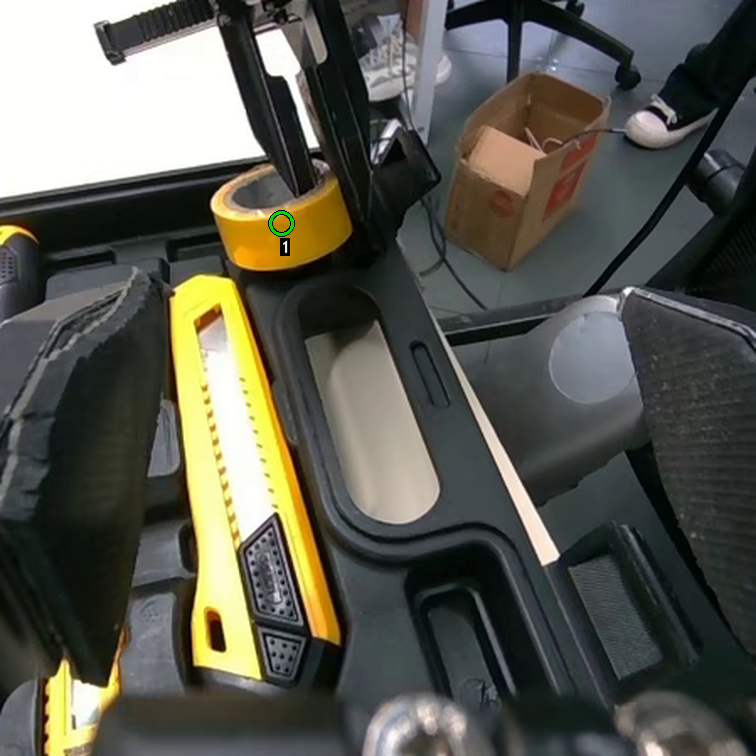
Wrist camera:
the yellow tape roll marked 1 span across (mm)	43
